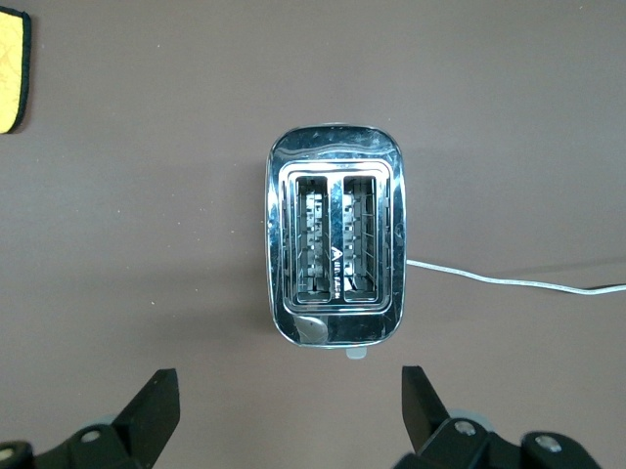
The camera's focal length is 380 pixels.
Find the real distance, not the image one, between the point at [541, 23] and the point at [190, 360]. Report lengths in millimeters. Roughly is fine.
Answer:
Around 762 mm.
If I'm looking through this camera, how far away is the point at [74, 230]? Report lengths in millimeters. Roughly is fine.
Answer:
Around 597 mm.
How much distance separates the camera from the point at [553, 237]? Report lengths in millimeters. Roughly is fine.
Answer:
Around 595 mm.
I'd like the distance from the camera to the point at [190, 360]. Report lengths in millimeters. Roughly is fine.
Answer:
Around 611 mm.
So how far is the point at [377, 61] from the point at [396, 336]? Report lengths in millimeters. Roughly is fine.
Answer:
Around 434 mm.
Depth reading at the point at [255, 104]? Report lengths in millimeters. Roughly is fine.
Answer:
Around 584 mm.
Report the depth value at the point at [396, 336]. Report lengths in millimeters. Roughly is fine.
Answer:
Around 608 mm.
